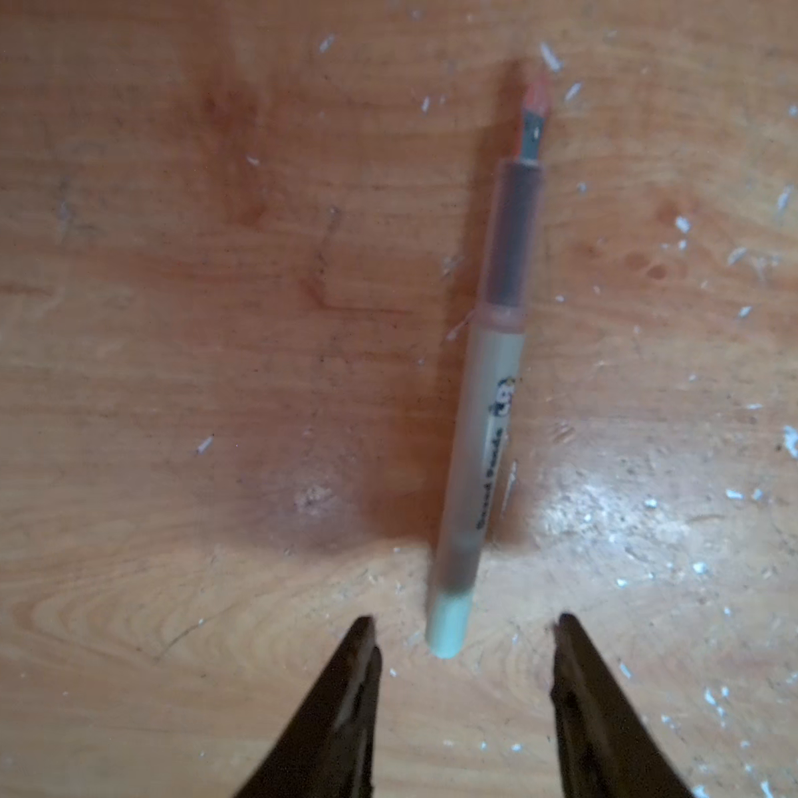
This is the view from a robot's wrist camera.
How much should the claw move across and up or down to aim at the uncapped pale green pen at (483, 413)? Measure in cm. Round it.
Answer: Right 1 centimeter, up 4 centimeters.
how far forward must the claw go to be level with the uncapped pale green pen at (483, 413)
Measure in cm. Round it.
Answer: Roughly 2 centimeters.
